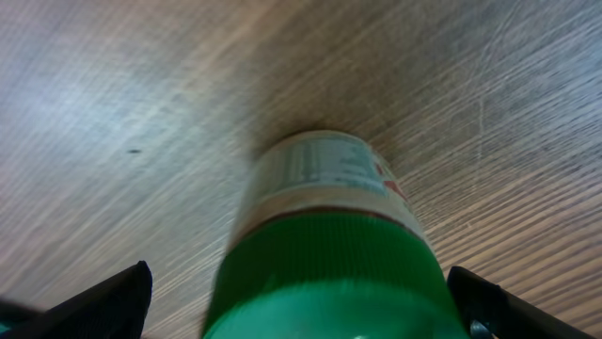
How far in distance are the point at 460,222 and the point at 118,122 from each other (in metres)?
0.17

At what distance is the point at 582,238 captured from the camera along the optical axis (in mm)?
155

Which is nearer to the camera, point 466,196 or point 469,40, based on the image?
point 469,40

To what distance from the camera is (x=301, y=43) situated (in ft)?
0.38

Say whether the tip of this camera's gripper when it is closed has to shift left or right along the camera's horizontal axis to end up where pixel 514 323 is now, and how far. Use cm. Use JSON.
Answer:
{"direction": "right", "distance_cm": 4.7}

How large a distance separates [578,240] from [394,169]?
0.354ft

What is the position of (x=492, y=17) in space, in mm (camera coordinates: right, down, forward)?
(71, -55, 110)

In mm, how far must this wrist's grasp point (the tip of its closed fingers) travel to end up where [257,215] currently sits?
26

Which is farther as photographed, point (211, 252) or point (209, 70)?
point (211, 252)

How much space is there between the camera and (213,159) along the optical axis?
5.51 inches

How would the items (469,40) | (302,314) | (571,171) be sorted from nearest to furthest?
(302,314) < (469,40) < (571,171)

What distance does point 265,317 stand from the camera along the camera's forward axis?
0.06m

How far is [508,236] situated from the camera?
0.510ft

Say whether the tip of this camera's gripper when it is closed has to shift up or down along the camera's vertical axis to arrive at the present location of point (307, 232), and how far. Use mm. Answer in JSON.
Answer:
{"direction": "up", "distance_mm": 20}

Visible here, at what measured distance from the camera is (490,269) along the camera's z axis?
0.17m

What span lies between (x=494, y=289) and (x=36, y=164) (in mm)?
190

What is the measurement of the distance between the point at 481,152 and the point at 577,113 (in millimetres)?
39

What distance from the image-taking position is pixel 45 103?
130 mm

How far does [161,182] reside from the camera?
14.7 centimetres

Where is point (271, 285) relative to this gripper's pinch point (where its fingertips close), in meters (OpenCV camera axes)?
(-0.005, -0.011, -0.032)

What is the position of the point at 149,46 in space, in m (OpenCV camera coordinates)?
(-0.058, -0.048, 0.118)

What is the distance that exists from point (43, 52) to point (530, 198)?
0.730 feet

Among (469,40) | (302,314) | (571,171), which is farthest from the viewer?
(571,171)

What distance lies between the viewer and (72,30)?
117 mm

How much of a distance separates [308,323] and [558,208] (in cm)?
15.1

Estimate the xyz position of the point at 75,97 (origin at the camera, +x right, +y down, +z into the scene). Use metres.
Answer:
(-0.095, -0.030, 0.129)

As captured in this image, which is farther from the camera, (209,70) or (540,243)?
(540,243)
